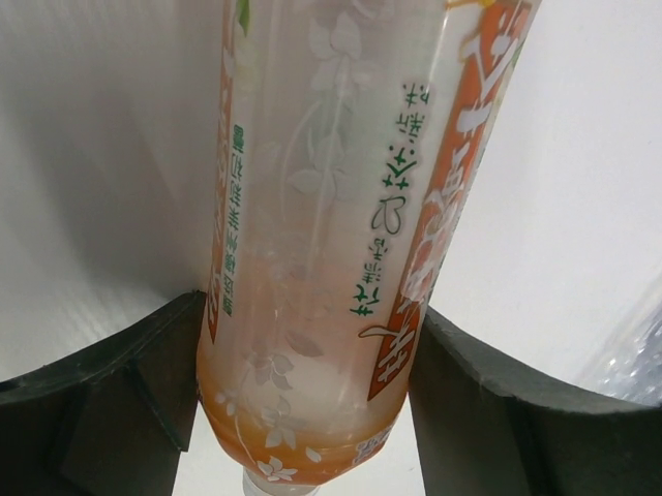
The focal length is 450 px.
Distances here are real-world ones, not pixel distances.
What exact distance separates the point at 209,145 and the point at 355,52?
0.07 meters

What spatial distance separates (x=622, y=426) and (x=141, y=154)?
0.379 ft

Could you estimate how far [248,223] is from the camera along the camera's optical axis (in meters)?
0.09

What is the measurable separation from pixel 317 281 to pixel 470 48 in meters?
0.05

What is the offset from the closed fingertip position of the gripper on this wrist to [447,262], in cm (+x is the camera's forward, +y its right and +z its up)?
(5.1, 6.0, 1.2)

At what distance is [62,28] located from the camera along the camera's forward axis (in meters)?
0.10

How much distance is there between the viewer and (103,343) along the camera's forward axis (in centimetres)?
9.6

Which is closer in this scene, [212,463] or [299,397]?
[299,397]

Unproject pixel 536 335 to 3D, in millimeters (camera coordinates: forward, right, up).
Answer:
(279, 126, -54)

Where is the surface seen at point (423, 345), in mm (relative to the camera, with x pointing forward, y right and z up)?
(112, 23, -24)

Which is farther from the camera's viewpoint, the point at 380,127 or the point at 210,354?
the point at 210,354

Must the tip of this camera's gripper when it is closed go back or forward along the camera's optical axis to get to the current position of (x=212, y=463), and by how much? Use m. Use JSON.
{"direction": "forward", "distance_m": 0.055}

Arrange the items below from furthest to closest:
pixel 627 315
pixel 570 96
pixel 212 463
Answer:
pixel 627 315
pixel 212 463
pixel 570 96

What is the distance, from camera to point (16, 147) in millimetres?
104

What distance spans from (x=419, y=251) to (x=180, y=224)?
2.99 inches

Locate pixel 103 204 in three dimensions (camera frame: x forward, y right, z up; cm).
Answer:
(12.0, -6.2, 1.2)

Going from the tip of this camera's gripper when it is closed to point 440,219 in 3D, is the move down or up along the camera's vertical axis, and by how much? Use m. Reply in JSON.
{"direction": "up", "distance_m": 0.024}

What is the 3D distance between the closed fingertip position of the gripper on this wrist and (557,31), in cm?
12.9

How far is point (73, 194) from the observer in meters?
0.12

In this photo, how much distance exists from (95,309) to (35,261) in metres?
0.02

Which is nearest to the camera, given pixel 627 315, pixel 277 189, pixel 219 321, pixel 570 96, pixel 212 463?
pixel 277 189

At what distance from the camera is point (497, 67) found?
0.08m

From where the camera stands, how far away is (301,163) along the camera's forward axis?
0.08 meters

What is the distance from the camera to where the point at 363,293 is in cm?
9.2

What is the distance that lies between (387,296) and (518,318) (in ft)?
0.63

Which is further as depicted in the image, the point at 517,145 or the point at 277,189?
the point at 517,145

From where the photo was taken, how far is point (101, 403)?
0.07 meters
